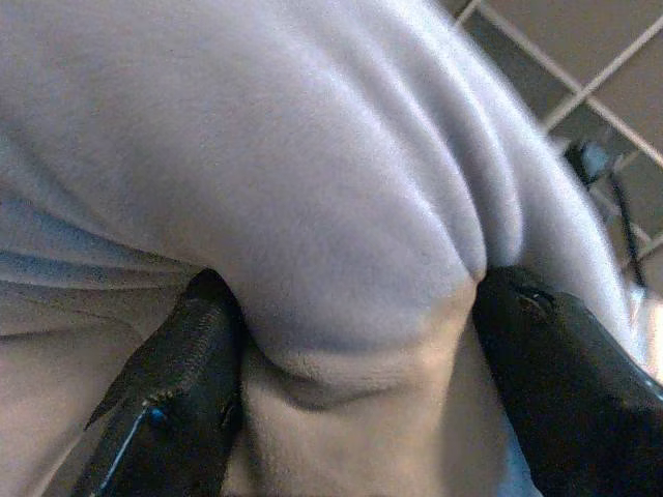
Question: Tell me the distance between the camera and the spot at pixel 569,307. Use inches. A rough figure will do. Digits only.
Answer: 3

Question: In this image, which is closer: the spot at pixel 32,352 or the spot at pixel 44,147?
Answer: spot at pixel 44,147

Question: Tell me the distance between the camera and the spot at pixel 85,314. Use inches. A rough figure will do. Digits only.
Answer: 4

